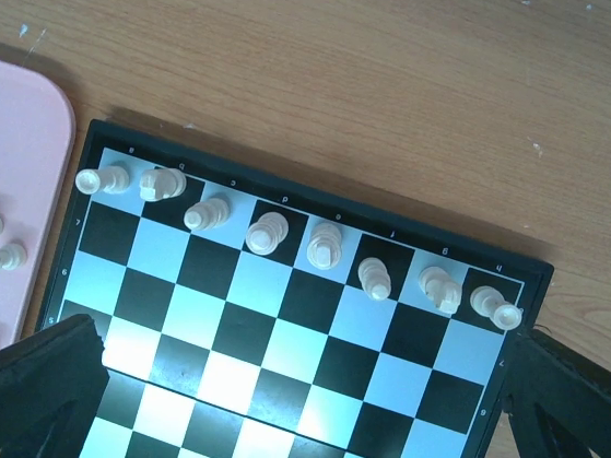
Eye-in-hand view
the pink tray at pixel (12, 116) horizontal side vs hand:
left
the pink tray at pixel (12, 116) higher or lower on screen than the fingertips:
higher
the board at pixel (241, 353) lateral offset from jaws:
4.0 cm to the left
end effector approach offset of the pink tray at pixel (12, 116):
18.8 cm
